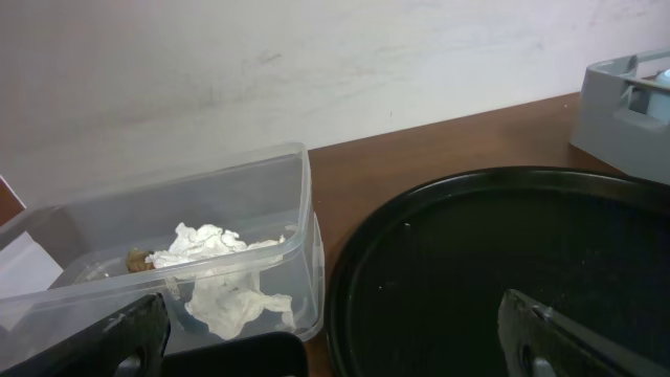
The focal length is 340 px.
[request] Quick one: depth of pixel (265, 101)? I need it in inches.
[reply] 22.8 inches
[request] Quick one: depth of pixel (109, 304)? I need it in inches.
[reply] 9.4 inches
[request] Quick one: depth of the tissue at (226, 274)? I need it in inches.
[reply] 9.6 inches
[request] Quick one: depth of pixel (197, 185)? I need it in inches.
[reply] 15.7 inches
